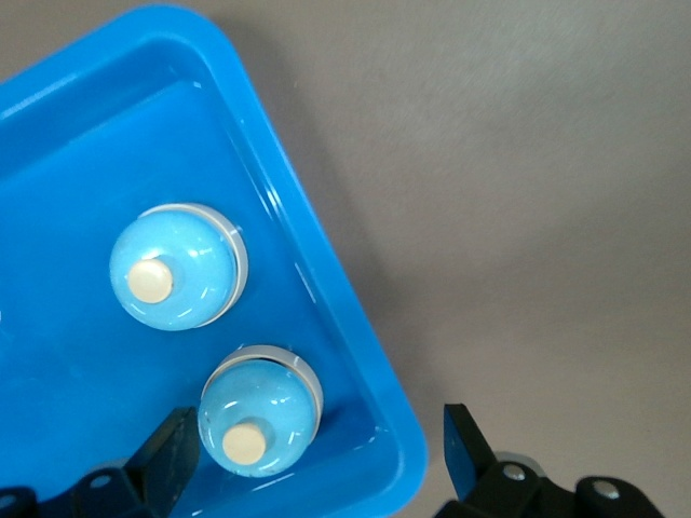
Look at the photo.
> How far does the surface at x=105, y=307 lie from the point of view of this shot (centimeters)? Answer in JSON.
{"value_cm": 22.7}
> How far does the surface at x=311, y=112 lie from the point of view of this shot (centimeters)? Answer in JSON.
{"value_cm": 20.9}
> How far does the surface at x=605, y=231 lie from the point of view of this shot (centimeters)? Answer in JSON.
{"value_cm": 21.2}
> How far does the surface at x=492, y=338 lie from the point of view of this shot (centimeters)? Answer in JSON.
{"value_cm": 22.3}
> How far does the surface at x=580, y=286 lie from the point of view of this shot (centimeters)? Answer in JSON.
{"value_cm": 21.7}
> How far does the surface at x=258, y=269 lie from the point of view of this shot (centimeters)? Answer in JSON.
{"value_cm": 22.1}
